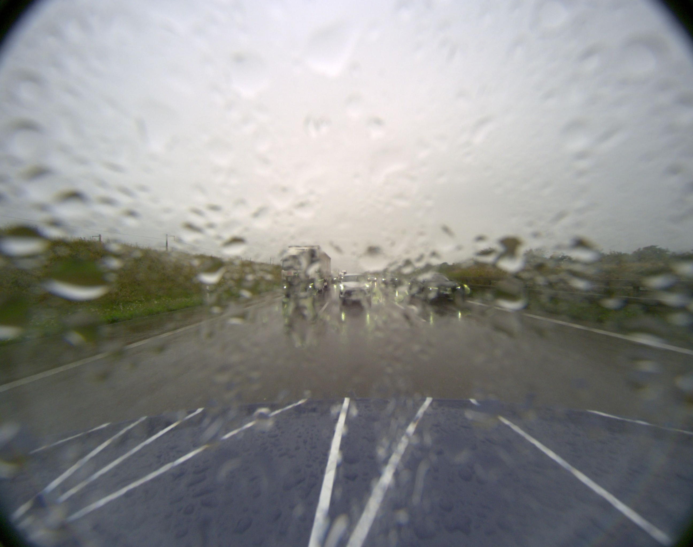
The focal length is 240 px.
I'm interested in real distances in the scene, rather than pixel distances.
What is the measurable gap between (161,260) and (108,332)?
45.3 feet

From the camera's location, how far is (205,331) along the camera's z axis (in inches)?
306

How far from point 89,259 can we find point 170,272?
482cm

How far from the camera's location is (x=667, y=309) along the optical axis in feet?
17.7

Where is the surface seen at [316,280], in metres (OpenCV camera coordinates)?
(-2.33, 0.31, 18.03)

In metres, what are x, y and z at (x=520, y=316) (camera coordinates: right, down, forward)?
(6.05, 1.41, 8.51)

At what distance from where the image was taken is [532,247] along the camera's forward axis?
76.7m

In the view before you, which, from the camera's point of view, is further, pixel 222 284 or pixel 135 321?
pixel 222 284

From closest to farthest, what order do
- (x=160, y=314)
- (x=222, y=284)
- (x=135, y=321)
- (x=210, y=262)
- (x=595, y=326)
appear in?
(x=595, y=326), (x=135, y=321), (x=160, y=314), (x=222, y=284), (x=210, y=262)

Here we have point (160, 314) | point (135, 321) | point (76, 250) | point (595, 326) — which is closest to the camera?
point (595, 326)

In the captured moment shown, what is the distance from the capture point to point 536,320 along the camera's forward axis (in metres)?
8.23

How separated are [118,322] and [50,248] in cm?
923

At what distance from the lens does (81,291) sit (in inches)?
461

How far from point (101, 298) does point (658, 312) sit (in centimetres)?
2094

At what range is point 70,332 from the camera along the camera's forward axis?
7.85 metres

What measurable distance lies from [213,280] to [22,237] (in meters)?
10.2

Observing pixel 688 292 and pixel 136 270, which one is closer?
pixel 688 292

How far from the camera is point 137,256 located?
18.5 metres

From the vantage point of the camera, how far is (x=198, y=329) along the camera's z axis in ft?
26.6

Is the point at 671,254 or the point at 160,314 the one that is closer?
the point at 160,314

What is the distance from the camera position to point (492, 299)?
11852 millimetres

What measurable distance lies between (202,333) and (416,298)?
11.4m

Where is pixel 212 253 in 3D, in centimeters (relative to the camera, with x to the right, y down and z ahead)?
(-1735, -285, 3108)
